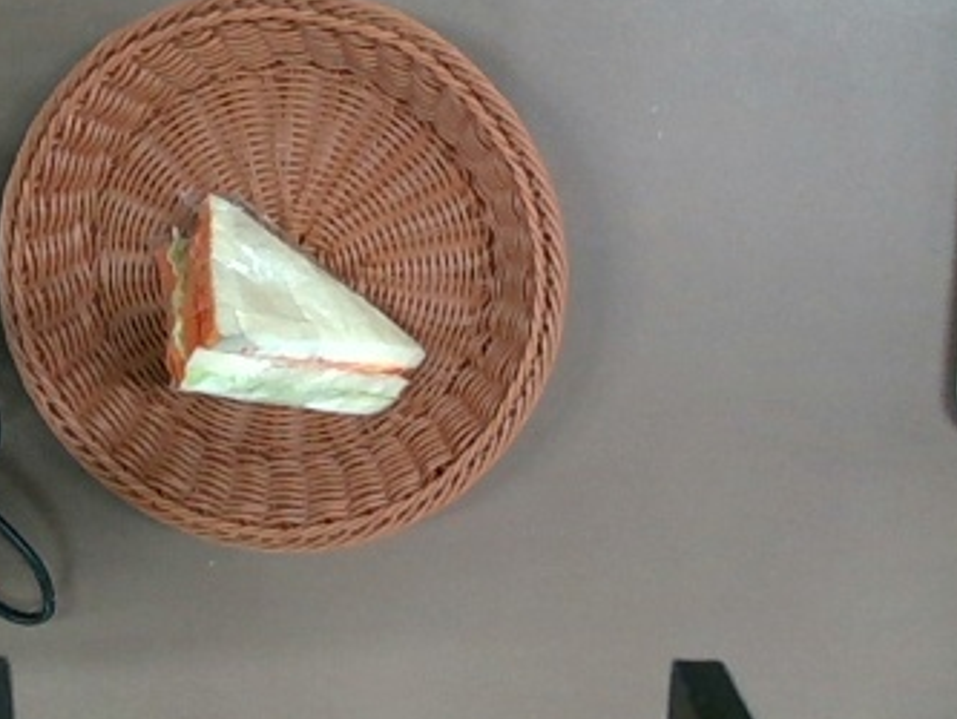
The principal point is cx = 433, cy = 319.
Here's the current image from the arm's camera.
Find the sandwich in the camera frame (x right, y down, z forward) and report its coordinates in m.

(-0.076, 0.005, 0.518)

